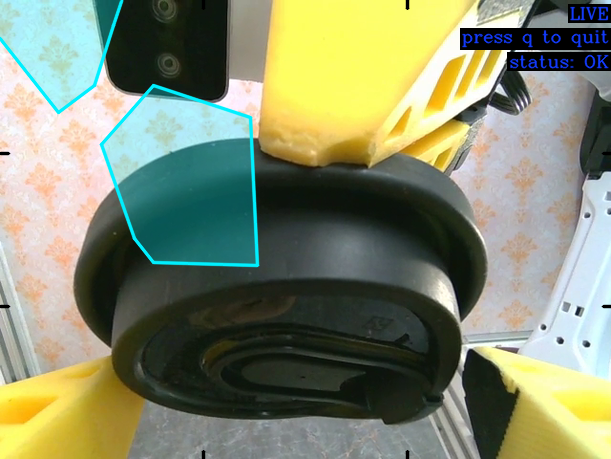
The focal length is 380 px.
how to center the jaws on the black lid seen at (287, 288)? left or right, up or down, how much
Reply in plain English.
Move 0.3 cm left and 4.0 cm up to align with the black lid seen at (287, 288).

